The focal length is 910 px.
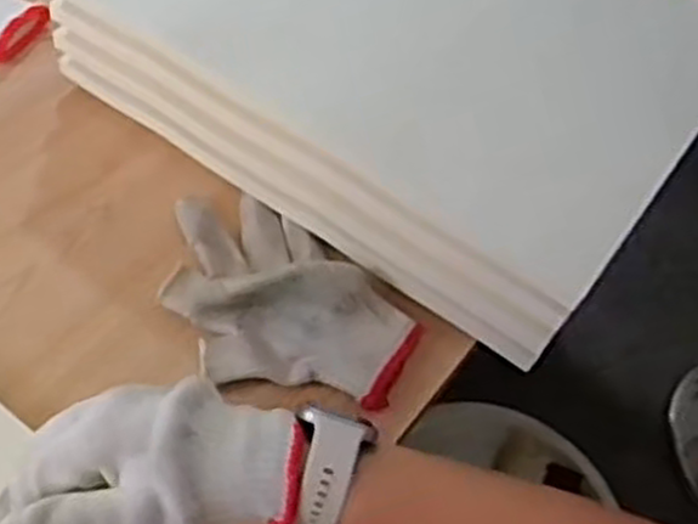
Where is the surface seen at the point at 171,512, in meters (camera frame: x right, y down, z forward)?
(-0.076, 0.108, 0.385)

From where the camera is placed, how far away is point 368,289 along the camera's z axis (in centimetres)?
55.3

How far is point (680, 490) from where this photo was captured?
146.4cm

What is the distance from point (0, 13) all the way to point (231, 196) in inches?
9.17

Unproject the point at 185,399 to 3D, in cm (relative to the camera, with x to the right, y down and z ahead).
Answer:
(-7.5, 6.3, 41.0)

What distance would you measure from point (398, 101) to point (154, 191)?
0.165m

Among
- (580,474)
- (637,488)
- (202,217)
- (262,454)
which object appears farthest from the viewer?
(637,488)

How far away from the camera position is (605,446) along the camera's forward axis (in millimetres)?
1419

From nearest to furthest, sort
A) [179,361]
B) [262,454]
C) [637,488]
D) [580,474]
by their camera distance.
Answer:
[262,454]
[179,361]
[580,474]
[637,488]

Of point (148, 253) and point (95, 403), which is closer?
point (95, 403)

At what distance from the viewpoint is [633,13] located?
586 mm

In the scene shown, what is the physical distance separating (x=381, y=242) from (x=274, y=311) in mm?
75

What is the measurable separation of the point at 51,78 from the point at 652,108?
388mm

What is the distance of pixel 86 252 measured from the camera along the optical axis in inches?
21.58

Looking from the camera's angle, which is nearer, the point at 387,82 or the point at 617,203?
the point at 617,203

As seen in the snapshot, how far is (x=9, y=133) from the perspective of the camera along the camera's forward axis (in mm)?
588

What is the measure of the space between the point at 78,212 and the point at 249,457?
0.788 ft

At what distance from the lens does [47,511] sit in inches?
14.94

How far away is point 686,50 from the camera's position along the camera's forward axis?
58.4 centimetres

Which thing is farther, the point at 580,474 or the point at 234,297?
the point at 580,474

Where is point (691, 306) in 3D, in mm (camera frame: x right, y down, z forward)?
(510, 69, 1536)

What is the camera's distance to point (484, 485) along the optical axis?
16.08 inches

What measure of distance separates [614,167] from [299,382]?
211mm
